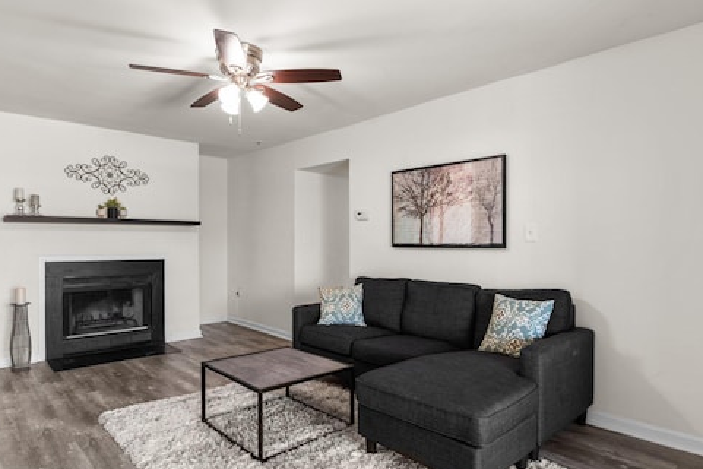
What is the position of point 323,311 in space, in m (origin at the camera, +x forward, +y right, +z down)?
(4.03, -0.27, 0.71)

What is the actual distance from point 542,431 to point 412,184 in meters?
2.34

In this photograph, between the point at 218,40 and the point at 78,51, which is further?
the point at 78,51

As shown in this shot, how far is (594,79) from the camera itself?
10.6ft

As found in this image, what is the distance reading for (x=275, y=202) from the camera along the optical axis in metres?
5.79

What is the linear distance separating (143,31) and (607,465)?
364 centimetres

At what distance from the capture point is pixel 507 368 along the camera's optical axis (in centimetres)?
267

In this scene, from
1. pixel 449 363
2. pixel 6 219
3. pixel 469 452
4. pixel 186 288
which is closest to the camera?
pixel 469 452

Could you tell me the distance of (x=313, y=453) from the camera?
2542 millimetres

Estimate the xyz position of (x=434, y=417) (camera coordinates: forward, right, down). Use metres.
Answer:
(2.21, 0.40, 0.89)

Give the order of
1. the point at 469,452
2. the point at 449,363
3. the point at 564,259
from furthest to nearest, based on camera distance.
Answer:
the point at 564,259 > the point at 449,363 > the point at 469,452

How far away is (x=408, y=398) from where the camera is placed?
2.32 meters

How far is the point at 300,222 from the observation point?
557cm

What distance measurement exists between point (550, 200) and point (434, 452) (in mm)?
2072

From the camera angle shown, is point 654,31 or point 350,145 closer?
point 654,31

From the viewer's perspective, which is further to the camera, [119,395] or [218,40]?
[119,395]

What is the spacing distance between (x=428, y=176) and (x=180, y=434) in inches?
114

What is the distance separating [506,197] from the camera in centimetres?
366

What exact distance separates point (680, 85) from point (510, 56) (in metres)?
0.99

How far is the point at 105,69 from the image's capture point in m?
3.11

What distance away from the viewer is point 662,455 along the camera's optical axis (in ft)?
9.12

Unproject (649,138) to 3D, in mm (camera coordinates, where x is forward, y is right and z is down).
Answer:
(3013, 1862, -607)

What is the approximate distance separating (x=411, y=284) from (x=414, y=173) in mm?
1051
